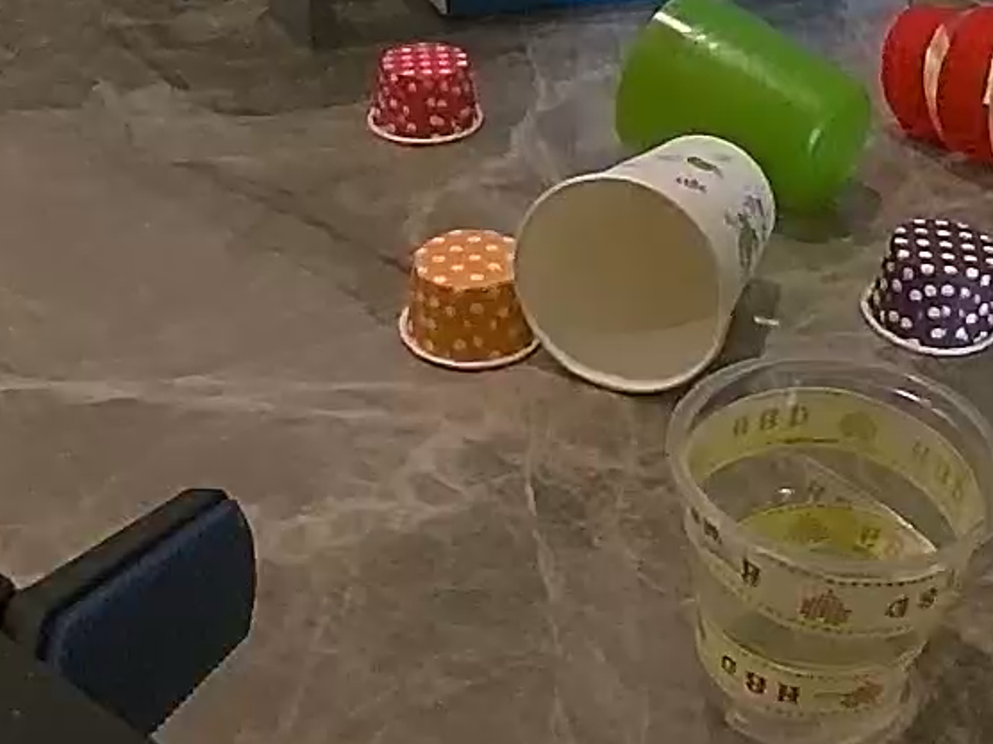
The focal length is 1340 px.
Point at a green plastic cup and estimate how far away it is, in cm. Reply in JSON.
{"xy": [704, 63], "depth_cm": 51.5}
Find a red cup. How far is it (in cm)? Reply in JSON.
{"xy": [427, 102], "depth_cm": 56.4}
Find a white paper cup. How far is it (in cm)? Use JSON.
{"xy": [636, 264], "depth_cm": 41.0}
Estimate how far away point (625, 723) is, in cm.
30.8
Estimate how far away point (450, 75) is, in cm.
56.7
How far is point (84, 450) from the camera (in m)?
0.377
